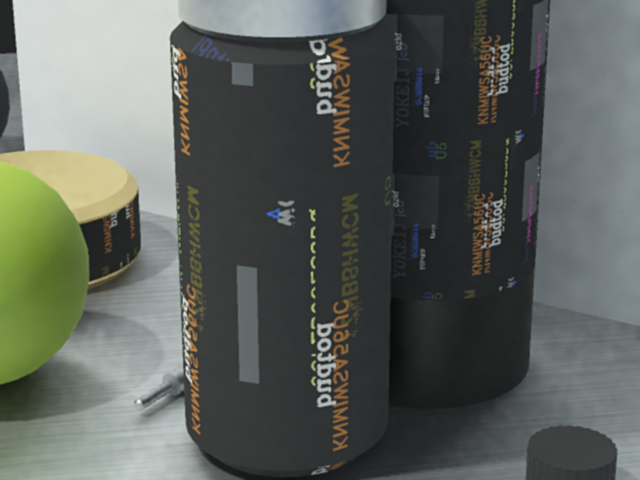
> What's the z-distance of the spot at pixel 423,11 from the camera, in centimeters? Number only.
45.4
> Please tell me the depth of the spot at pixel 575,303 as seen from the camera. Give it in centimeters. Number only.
57.5
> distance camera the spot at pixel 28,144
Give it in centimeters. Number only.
69.9
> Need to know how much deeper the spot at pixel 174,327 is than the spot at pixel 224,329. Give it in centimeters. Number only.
11.9
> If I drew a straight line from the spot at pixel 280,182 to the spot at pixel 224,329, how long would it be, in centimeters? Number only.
5.1
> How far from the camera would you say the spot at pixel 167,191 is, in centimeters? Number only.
66.4
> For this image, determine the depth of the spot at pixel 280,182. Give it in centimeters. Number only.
42.2
